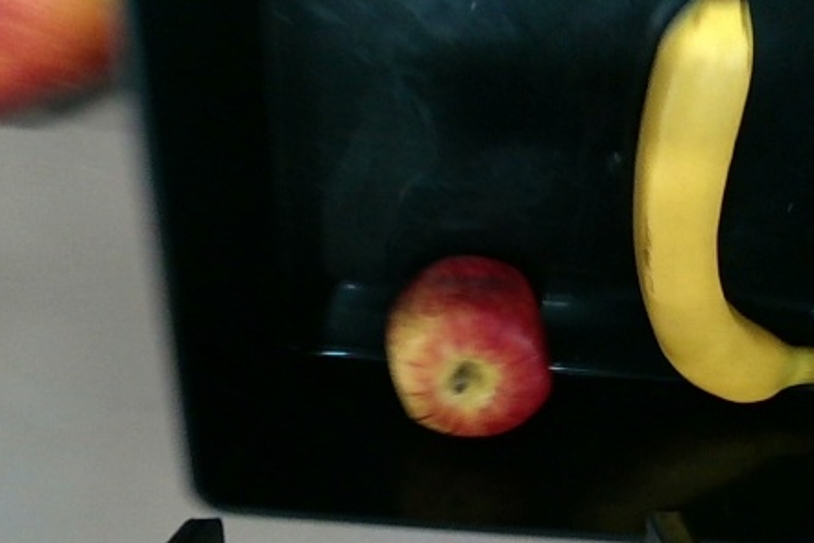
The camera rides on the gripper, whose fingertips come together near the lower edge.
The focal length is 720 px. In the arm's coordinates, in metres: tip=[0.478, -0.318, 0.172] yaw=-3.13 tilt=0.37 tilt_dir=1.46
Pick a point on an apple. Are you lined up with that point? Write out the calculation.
Apple: pixel (466, 335)
Going straight down, the gripper lands at: (479, 222)
Error right in the image ~ -0.003 m
Error up in the image ~ -0.023 m
Image right, in the arm's axes = (cos(yaw), sin(yaw)) = (cos(-3.13), sin(-3.13)) = (-1.000, -0.012)
Image up, in the arm's axes = (-sin(yaw), cos(yaw)) = (0.012, -1.000)
Move = error right * image right + error up * image up = -0.003 * (-1.000, -0.012) + (-0.023) * (0.012, -1.000) = (0.003, 0.023) m
Target = tip + move = (0.478, -0.318) + (0.003, 0.023) = (0.481, -0.295) m
Length of the move = sqrt(0.003**2 + 0.023**2) = 0.023 m
Lined up (within 0.02 m)? 0.023 >= 0.02, so no
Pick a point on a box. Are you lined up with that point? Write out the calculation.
Box: pixel (399, 13)
Going straight down, the gripper lands at: (479, 222)
Error right in the image ~ -0.030 m
Error up in the image ~ 0.091 m
Image right, in the arm's axes = (cos(yaw), sin(yaw)) = (cos(-3.13), sin(-3.13)) = (-1.000, -0.012)
Image up, in the arm's axes = (-sin(yaw), cos(yaw)) = (0.012, -1.000)
Move = error right * image right + error up * image up = -0.030 * (-1.000, -0.012) + 0.091 * (0.012, -1.000) = (0.031, -0.091) m
Target = tip + move = (0.478, -0.318) + (0.031, -0.091) = (0.509, -0.409) m
Length of the move = sqrt(0.031**2 + (-0.091)**2) = 0.096 m
Lined up (within 0.02 m)? 0.096 >= 0.02, so no
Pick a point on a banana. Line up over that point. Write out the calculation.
Banana: pixel (698, 82)
Going straight down, the gripper lands at: (479, 222)
Error right in the image ~ 0.085 m
Error up in the image ~ 0.069 m
Image right, in the arm's axes = (cos(yaw), sin(yaw)) = (cos(-3.13), sin(-3.13)) = (-1.000, -0.012)
Image up, in the arm's axes = (-sin(yaw), cos(yaw)) = (0.012, -1.000)
Move = error right * image right + error up * image up = 0.085 * (-1.000, -0.012) + 0.069 * (0.012, -1.000) = (-0.084, -0.070) m
Target = tip + move = (0.478, -0.318) + (-0.084, -0.070) = (0.394, -0.388) m
Length of the move = sqrt((-0.084)**2 + (-0.070)**2) = 0.109 m
Already lined up (within 0.02 m)? 0.109 >= 0.02, so no
